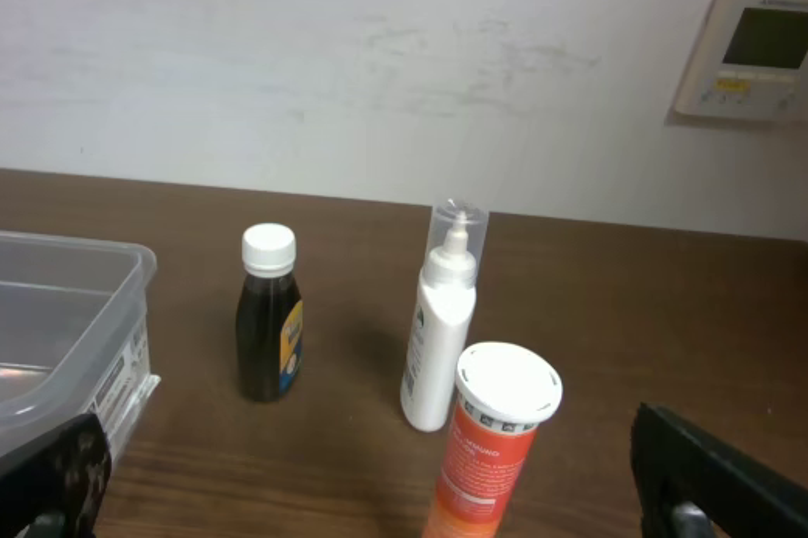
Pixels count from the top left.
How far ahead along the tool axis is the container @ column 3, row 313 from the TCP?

0.196 metres.

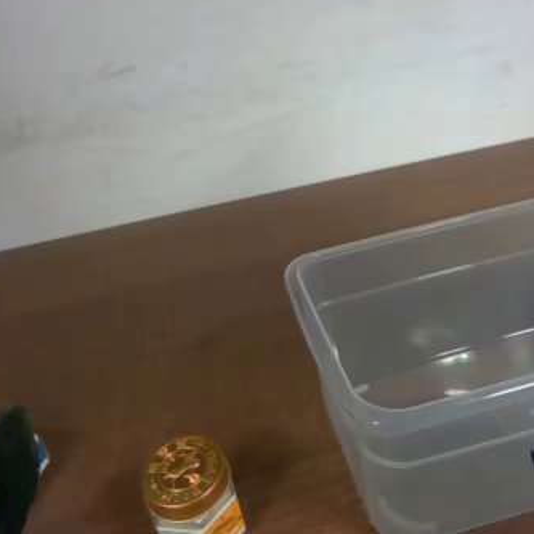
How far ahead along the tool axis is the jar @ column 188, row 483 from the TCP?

0.091 metres.

